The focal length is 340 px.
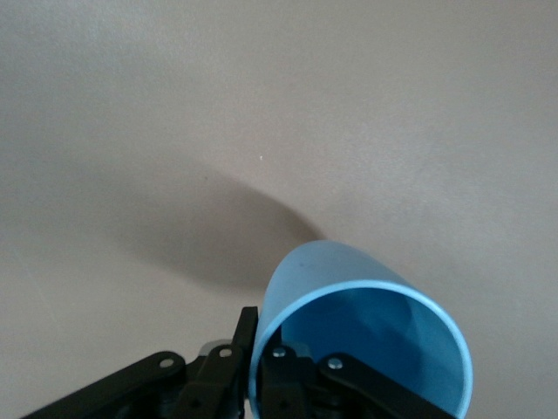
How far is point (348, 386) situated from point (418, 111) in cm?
17.4

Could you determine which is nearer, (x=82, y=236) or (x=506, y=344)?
(x=82, y=236)

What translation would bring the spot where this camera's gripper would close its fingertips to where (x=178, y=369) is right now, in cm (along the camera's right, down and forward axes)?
(-2.4, -1.0, -5.2)

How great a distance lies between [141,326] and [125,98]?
15.0cm

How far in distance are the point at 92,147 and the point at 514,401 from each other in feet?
1.203

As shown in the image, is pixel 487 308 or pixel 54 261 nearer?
pixel 54 261

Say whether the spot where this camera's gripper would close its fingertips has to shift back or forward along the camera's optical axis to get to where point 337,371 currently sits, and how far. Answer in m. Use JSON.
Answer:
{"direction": "back", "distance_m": 0.057}

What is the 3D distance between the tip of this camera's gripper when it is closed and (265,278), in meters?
0.069

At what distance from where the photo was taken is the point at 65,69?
191 millimetres

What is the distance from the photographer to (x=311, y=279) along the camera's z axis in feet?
0.445

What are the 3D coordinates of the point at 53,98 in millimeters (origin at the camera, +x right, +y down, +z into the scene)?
(-132, -67, 194)

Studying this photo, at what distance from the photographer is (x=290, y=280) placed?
0.150 metres

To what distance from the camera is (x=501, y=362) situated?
0.264 meters

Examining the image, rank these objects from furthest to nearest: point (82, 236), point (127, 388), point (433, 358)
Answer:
point (82, 236)
point (433, 358)
point (127, 388)

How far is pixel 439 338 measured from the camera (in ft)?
0.469

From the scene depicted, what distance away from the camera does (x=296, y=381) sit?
102mm

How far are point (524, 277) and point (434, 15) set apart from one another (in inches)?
7.60

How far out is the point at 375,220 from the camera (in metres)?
0.228

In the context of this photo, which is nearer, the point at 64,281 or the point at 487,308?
the point at 64,281

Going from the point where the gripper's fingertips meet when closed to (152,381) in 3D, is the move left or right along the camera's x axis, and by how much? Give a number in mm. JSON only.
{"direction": "left", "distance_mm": 30}

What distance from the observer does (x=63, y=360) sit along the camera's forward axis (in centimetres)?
23.3

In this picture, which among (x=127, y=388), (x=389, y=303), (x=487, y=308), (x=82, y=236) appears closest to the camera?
(x=127, y=388)

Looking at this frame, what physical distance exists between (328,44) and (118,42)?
121mm

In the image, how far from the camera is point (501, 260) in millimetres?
243

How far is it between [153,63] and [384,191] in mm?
162

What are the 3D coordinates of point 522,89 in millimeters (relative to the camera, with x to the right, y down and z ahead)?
(154, -79, 214)

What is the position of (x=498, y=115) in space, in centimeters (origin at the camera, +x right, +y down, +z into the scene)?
(14.0, -6.3, 21.7)
